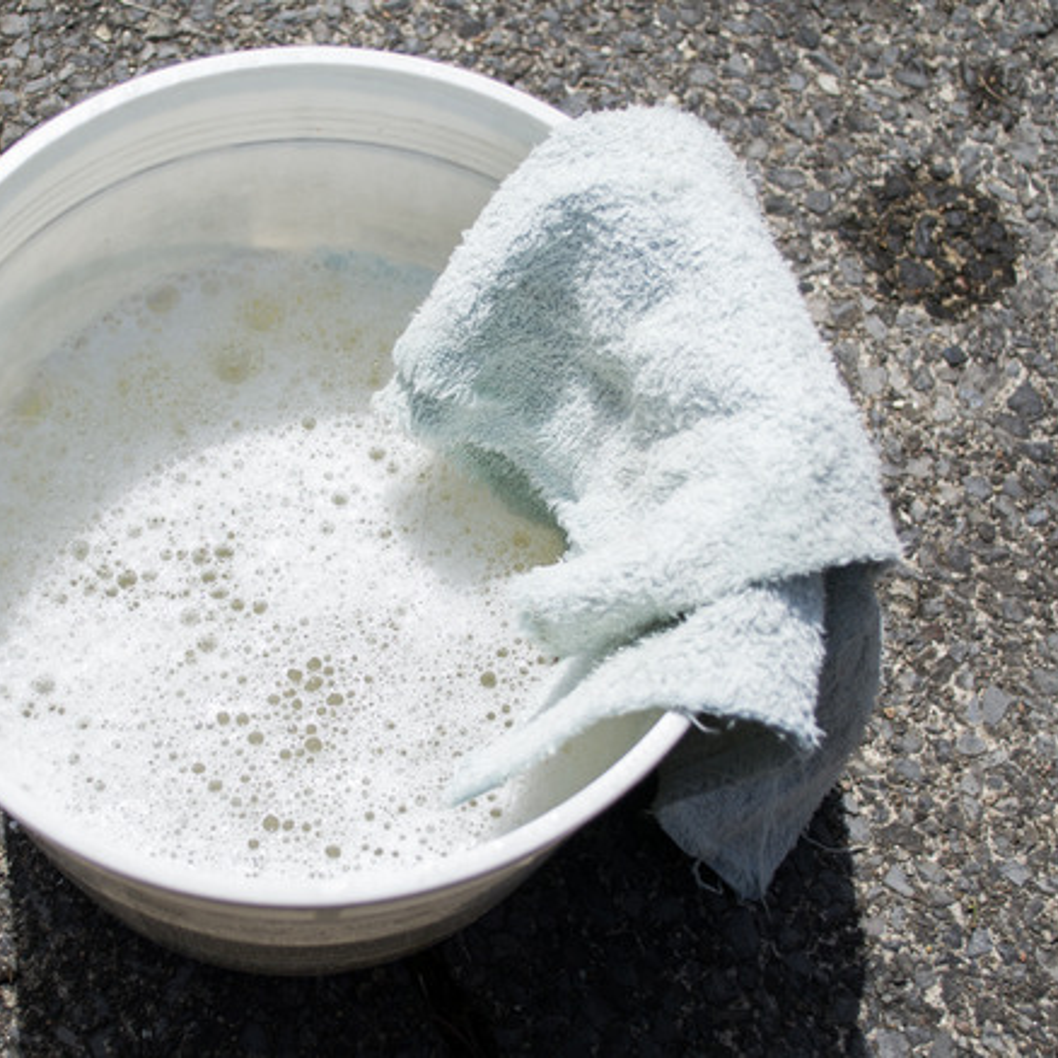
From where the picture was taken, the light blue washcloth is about 0.616 metres away.
